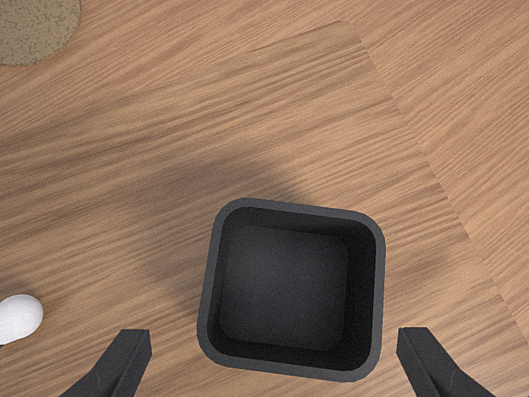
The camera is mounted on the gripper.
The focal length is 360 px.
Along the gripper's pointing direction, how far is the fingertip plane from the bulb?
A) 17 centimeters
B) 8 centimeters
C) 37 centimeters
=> B) 8 centimeters
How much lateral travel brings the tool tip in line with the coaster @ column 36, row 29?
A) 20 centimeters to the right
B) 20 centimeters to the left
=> B) 20 centimeters to the left
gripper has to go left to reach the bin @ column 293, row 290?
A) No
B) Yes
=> A) No
